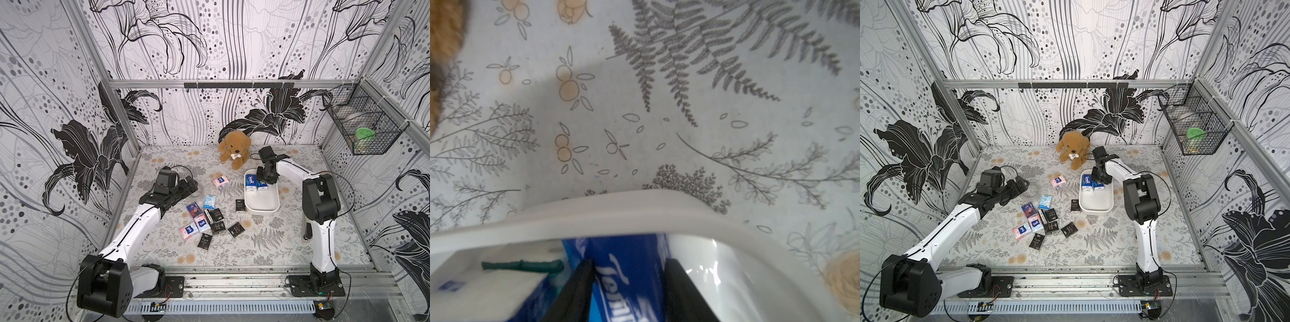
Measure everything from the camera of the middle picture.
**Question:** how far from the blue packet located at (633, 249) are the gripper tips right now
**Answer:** 2.6 centimetres

